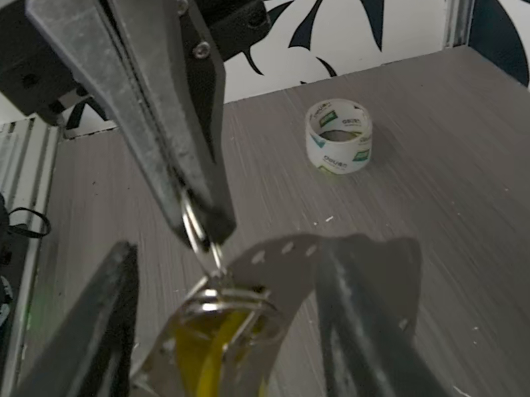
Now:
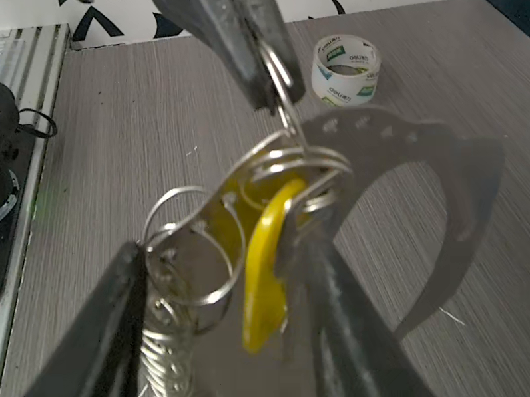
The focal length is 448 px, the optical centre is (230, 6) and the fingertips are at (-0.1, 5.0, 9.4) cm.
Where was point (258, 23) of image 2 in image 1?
[185, 170]
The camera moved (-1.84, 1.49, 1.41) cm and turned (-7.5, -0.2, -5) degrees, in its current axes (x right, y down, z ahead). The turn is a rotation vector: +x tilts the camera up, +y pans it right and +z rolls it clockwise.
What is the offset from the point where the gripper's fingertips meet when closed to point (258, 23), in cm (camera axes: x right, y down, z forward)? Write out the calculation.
Same point in image 1: (185, 170)
Lens distortion: small
Corrected for the turn = (185, 170) rotated by (7.5, 0.2, 5) degrees = (177, 102)
Parallax in x = 177 - 258 = -81 px
Pixels from centre = 177 - 230 = -53 px
Depth = (focal length * move right - pixels from centre * move ahead) / parallax = (448 * (-1.84) - (-53) * 1.41) / (-81) = (-824.32 - (-74.73)) / (-81) = -749.59 / (-81) = 9.3 cm
Right of the camera = (x - centre x) * depth / focal length = (258 - 230) * 9.3 / 448 = 0.6 cm
Down from the camera = (y - centre y) * depth / focal length = (23 - 6) * 9.3 / 448 = 0.4 cm
Offset = (right, down, depth) - fingertips = (0.6, 0.4, 9.3) - (-0.1, 5.0, 9.4) = (0.7, -4.6, -0.1) cm
Between the fingers? no
